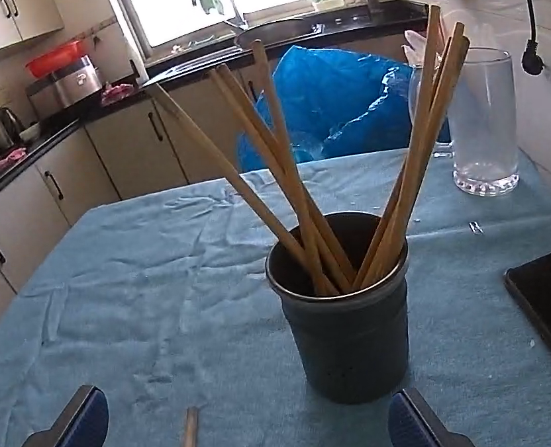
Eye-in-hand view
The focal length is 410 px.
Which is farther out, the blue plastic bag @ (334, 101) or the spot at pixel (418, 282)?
the blue plastic bag @ (334, 101)
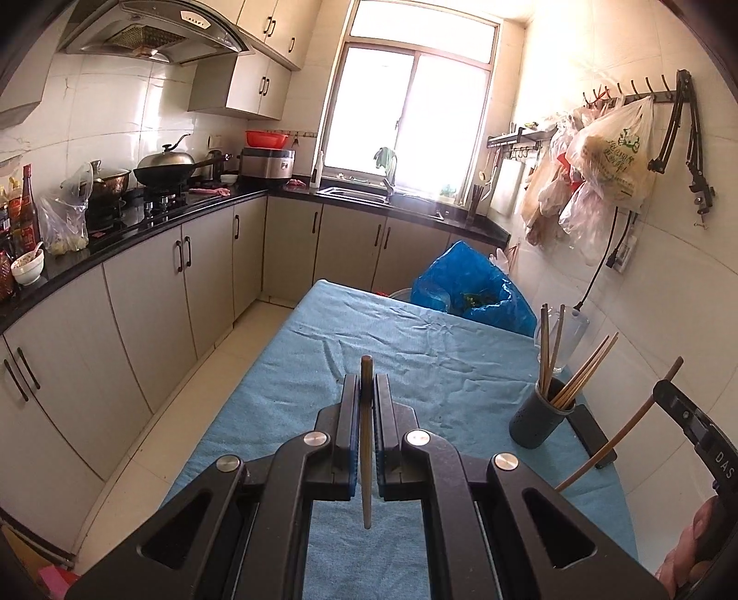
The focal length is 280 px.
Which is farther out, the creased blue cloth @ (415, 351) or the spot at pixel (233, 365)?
the spot at pixel (233, 365)
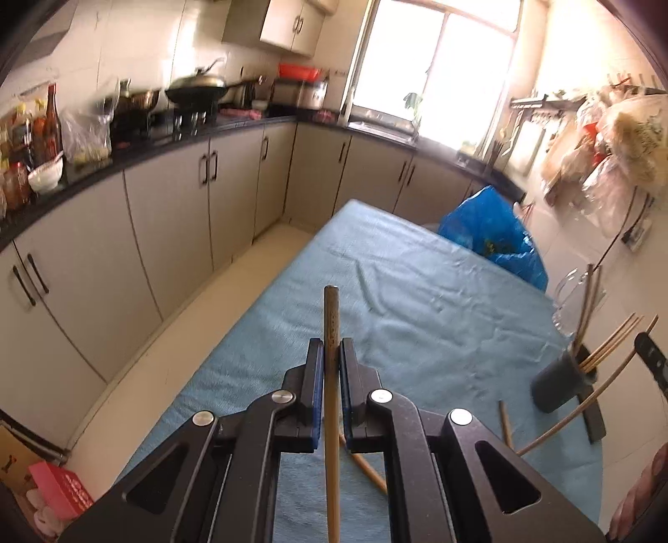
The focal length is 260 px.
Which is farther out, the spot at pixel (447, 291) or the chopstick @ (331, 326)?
the spot at pixel (447, 291)
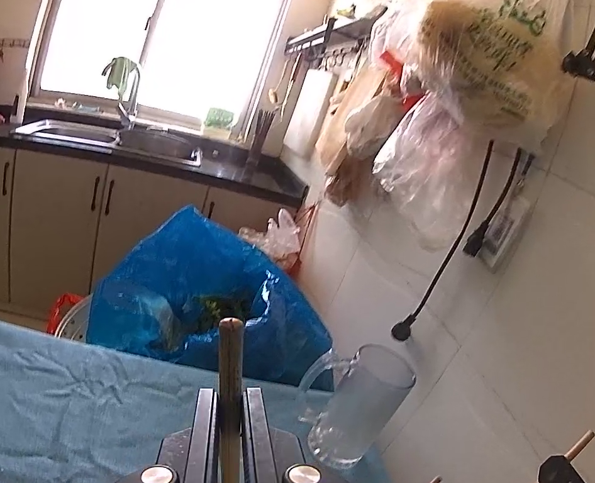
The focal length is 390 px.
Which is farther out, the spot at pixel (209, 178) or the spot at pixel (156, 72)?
the spot at pixel (156, 72)
